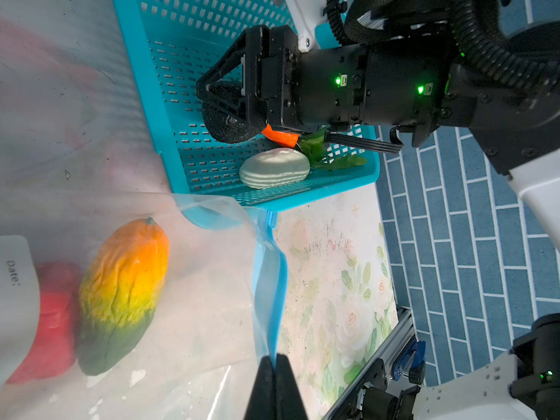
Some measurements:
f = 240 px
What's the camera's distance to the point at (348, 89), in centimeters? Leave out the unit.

18.3

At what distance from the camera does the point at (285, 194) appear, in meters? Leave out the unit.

0.266

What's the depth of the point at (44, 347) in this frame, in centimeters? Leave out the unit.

14.4

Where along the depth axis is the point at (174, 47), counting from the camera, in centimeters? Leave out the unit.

30.3

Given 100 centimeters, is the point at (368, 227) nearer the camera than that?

Yep.

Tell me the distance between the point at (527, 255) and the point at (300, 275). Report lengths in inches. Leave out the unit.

19.8

